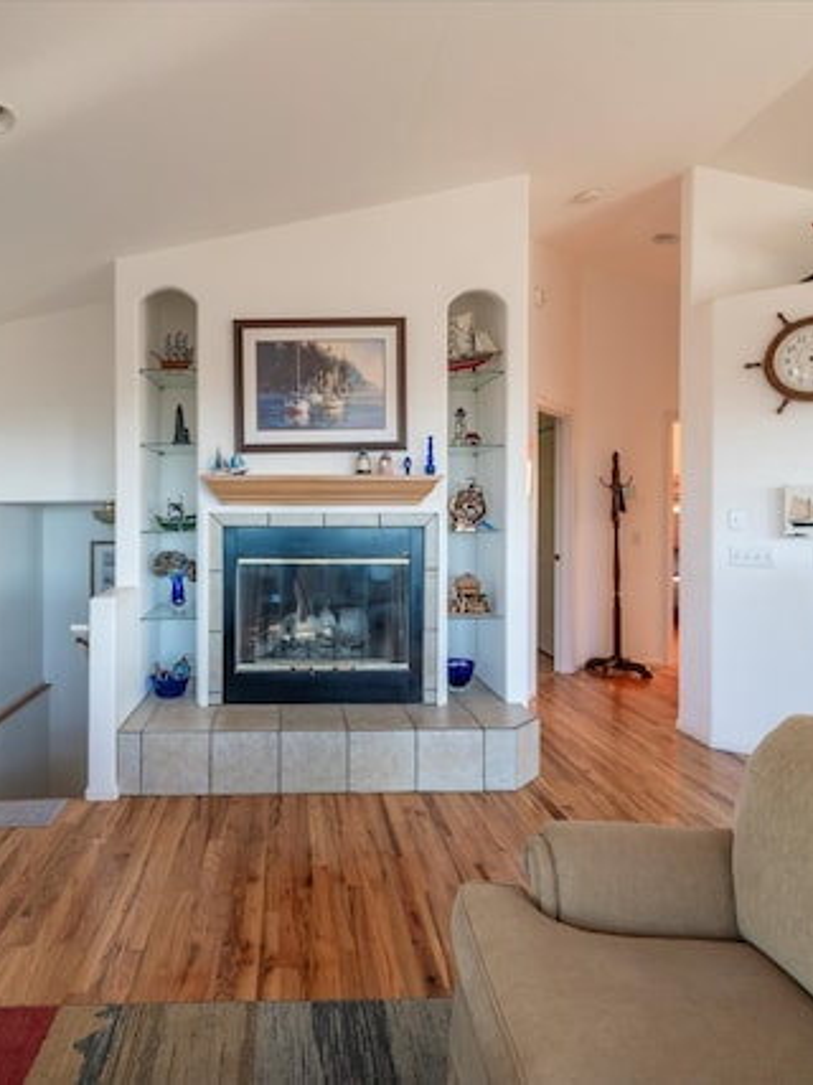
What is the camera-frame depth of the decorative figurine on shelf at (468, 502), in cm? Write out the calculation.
Opposite edges: (470, 478), (470, 531)
Physical size across the line of sight ≈ 28.1 cm
Apparent size = 531 - 478 = 53 px
Focal length ≈ 700 px
Depth = focal length · physical size / apparent size = 700 · 28.1 / 53 = 371.1 cm
